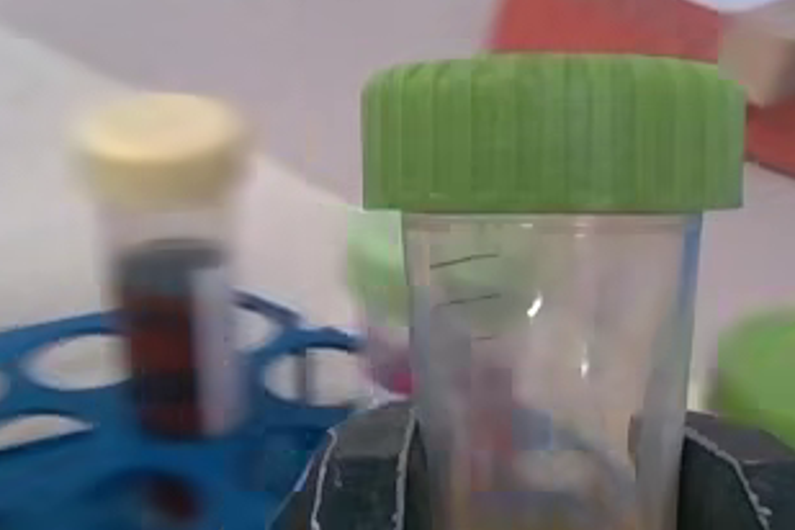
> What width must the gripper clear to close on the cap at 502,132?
Somewhere near 0.012 metres.
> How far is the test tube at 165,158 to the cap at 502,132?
My estimate is 0.140 metres.
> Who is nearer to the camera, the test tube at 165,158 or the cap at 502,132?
The cap.
